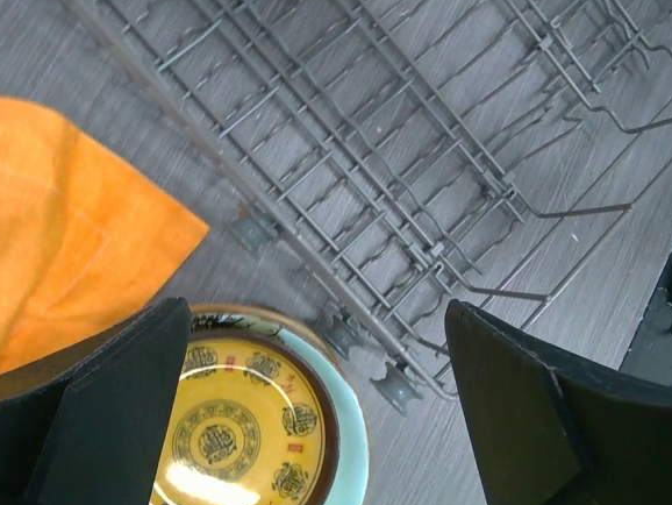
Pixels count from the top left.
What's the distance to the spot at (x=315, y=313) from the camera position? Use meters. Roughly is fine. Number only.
0.33
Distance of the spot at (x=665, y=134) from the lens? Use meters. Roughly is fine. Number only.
0.42
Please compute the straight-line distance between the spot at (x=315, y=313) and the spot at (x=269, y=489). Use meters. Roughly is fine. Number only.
0.12
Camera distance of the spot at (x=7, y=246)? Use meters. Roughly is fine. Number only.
0.24
